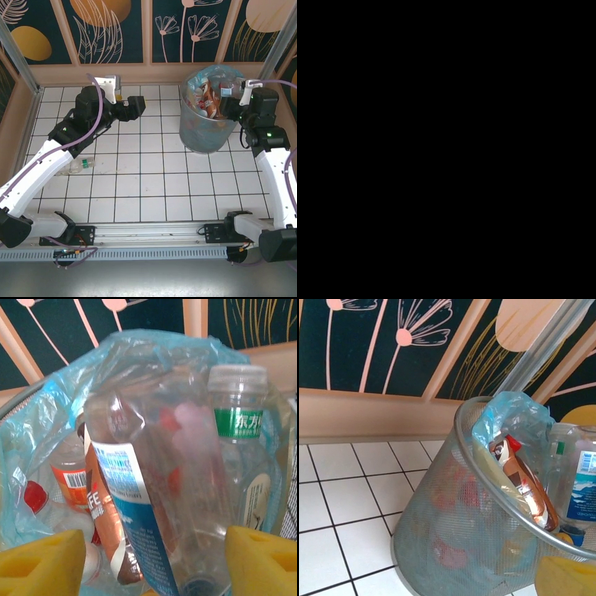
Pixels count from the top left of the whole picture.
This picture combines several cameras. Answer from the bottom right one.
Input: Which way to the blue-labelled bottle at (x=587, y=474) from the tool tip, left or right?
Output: right
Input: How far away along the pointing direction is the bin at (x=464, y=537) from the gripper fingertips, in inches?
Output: 8 in
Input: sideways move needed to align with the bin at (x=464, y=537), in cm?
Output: right by 7 cm
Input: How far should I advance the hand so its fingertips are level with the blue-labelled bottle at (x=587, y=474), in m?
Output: 0.22 m
